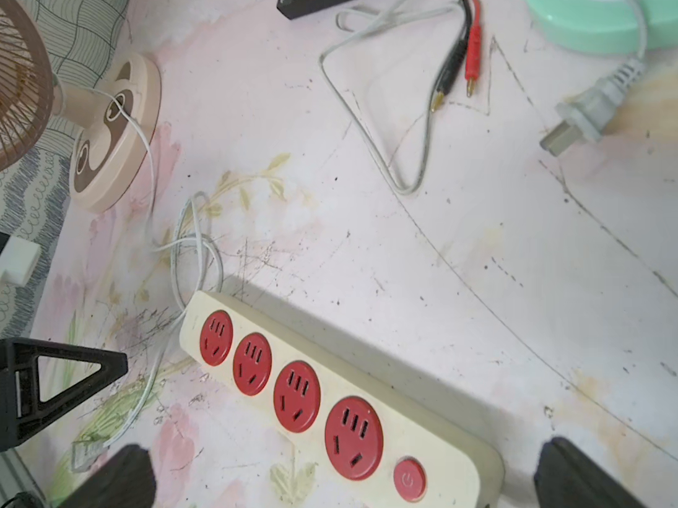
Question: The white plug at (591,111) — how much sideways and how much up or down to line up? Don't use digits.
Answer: Right one hundred fourteen millimetres / up forty-six millimetres

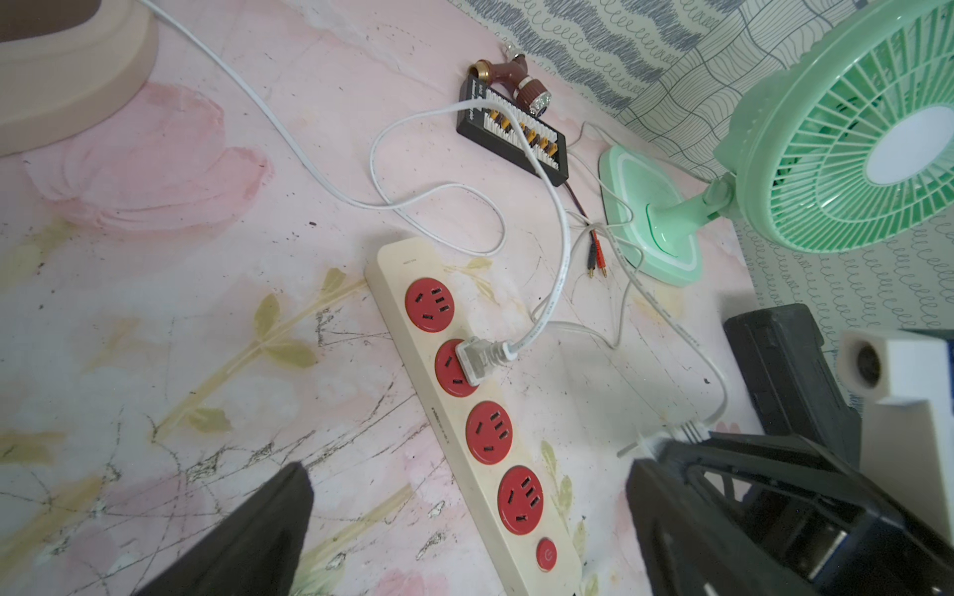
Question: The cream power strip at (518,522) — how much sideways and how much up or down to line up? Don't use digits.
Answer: Right thirty millimetres / down one hundred thirty-three millimetres

